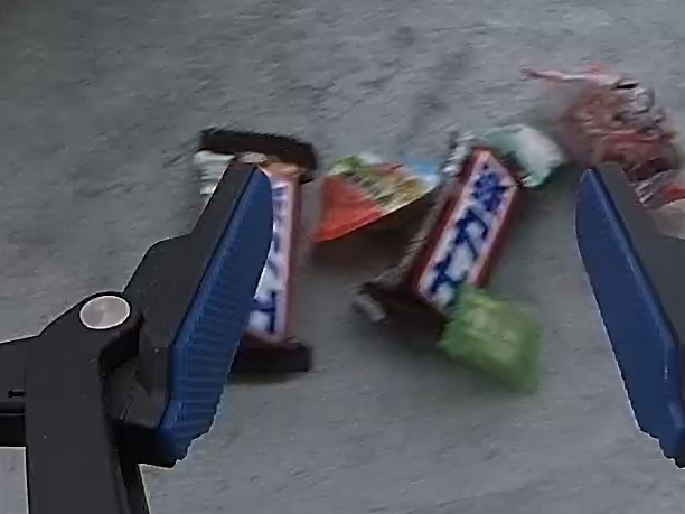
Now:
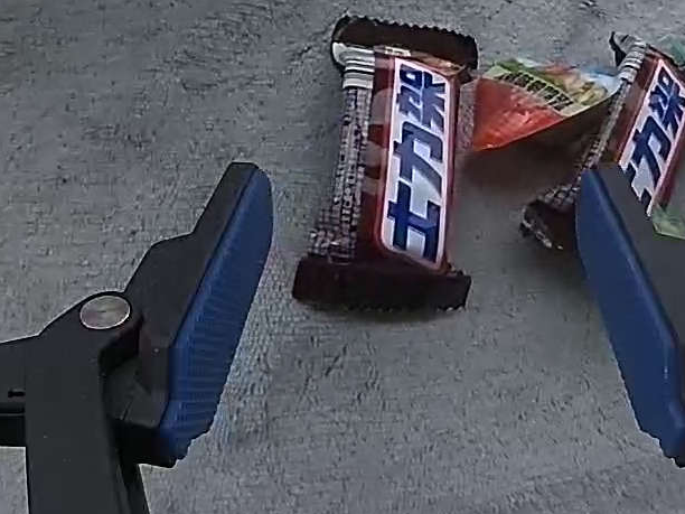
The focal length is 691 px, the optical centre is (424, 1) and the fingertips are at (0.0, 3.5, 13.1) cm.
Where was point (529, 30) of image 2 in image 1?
[373, 128]
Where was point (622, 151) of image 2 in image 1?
[442, 239]
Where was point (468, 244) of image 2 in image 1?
[310, 319]
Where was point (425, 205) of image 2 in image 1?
[267, 290]
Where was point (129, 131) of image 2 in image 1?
[38, 233]
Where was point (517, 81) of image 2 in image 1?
[353, 178]
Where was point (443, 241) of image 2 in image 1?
[283, 319]
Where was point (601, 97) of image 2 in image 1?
[422, 192]
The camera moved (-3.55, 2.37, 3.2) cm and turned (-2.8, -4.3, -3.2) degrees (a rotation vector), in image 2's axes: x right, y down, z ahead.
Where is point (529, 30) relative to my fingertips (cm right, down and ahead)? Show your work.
Same point in image 1: (373, 128)
Lens distortion: small
With the camera's turn undone = (373, 128) rotated by (2.8, 4.3, 3.2) degrees = (419, 91)
Shift in x = 419 - 529 = -110 px
Pixels from centre = 419 - 424 = -5 px
Depth = (focal length * move right - pixels from centre * move ahead) / shift = (691 * (-3.55) - (-5) * 3.2) / (-110) = (-2453.05 - (-16)) / (-110) = -2437.05 / (-110) = 22.2 cm
Right of the camera = (x - centre x) * depth / focal length = (529 - 424) * 22.2 / 691 = 3.4 cm
Down from the camera = (y - centre y) * depth / focal length = (30 - 1) * 22.2 / 691 = 0.9 cm
From the fingertips = (right, down, depth) - fingertips = (3.4, 0.9, 22.2) - (0.0, 3.5, 13.1) = (3.4, -2.6, 9.1) cm
Between the fingers? no
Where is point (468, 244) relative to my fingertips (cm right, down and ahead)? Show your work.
Same point in image 1: (310, 319)
Lens distortion: too large to triangulate
Depth by eye: about 17.1 cm
Right of the camera: about 1.1 cm
Down from the camera: about 6.3 cm
From the fingertips = (right, down, depth) - fingertips = (1.1, 6.3, 17.1) - (0.0, 3.5, 13.1) = (1.1, 2.8, 4.0) cm
Between the fingers? no
